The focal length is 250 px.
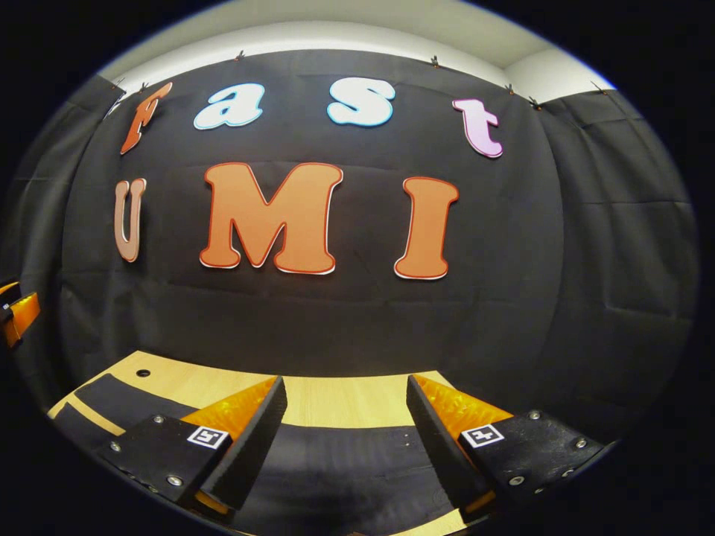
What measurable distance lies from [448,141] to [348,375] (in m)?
0.871

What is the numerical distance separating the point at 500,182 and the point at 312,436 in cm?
95.2

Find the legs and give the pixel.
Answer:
(110, 394)

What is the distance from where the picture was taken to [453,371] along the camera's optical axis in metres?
0.727

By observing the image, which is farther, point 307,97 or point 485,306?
point 485,306

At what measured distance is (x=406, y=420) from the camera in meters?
0.464

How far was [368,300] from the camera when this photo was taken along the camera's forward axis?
0.629 metres

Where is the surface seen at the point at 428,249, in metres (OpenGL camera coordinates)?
(0.193, 0.059, -0.623)

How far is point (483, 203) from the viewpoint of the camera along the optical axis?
0.634 meters

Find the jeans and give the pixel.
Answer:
[341, 465]

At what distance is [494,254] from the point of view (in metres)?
0.666

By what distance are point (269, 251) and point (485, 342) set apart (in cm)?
78.0

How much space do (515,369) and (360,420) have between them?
698mm

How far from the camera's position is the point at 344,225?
0.587 metres

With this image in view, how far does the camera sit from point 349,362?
66.0cm

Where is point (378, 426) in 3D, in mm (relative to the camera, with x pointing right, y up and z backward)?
(57, -418, -437)

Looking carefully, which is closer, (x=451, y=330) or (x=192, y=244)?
(x=192, y=244)

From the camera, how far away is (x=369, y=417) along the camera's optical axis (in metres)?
0.479
